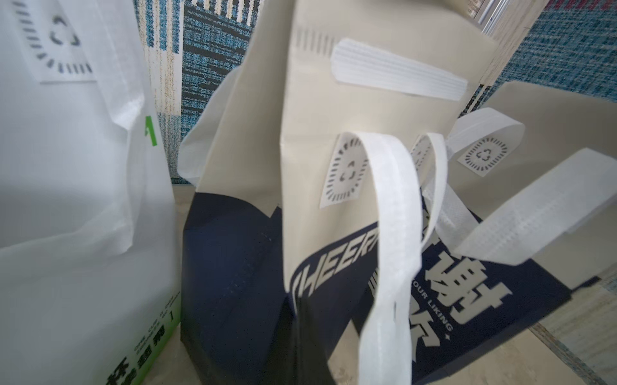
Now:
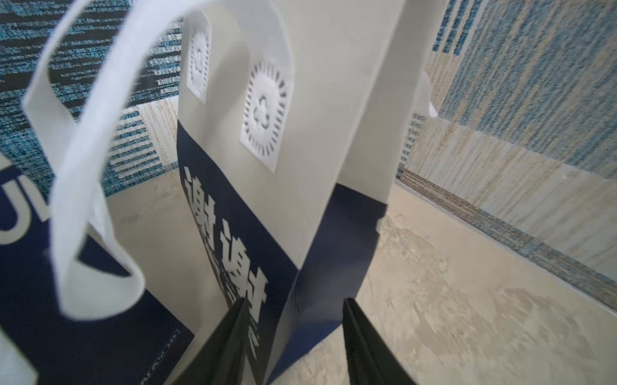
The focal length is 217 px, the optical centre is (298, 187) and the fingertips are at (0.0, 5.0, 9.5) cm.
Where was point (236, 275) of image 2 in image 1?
[450, 284]
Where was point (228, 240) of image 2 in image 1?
[453, 258]
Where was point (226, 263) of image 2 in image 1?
[434, 274]
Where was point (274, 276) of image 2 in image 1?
[525, 291]
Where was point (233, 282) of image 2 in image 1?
[436, 289]
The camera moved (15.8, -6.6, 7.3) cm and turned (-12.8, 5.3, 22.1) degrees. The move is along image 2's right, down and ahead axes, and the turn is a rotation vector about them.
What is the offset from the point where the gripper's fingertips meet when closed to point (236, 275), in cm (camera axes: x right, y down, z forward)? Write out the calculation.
In image 1: (450, 284)
Lens distortion: small
Without the rotation = (450, 284) rotated by (12.8, -5.3, -22.1) degrees = (430, 175)
Disparity in x = 430 − 236 = 194 px
Pixels from centre = 430 − 298 = 132 px
Depth = (focal length × move right − pixels from centre × move ahead) ÷ disparity = (217 × 15.8 − 132 × 7.3) ÷ 194 = (3428.6 − 963.6) ÷ 194 = 2465 ÷ 194 = 12.7 cm
Right of the camera ≈ -3.6 cm
Down from the camera ≈ 4.9 cm
From the fingertips = (right, down, depth) − fingertips = (-3.6, 4.9, 12.7) − (0.0, 5.0, 9.5) = (-3.6, -0.1, 3.2) cm
Between the fingers? no
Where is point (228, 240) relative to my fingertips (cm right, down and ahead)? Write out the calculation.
In image 1: (453, 258)
Lens distortion: small
Without the rotation = (453, 258) rotated by (12.8, -5.3, -22.1) degrees = (428, 152)
Disparity in x = 428 − 228 = 200 px
Pixels from centre = 428 − 298 = 130 px
Depth = (focal length × move right − pixels from centre × move ahead) ÷ disparity = (217 × 15.8 − 130 × 7.3) ÷ 200 = (3428.6 − 949) ÷ 200 = 2479.6 ÷ 200 = 12.4 cm
Right of the camera = (x − centre x) × depth ÷ focal length = (228 − 298) × 12.4 ÷ 217 = -4.0 cm
Down from the camera = (y − centre y) × depth ÷ focal length = (240 − 187) × 12.4 ÷ 217 = 3.0 cm
From the fingertips = (right, down, depth) − fingertips = (-4.0, 3.0, 12.4) − (0.0, 5.0, 9.5) = (-4.0, -2.0, 2.9) cm
Between the fingers? no
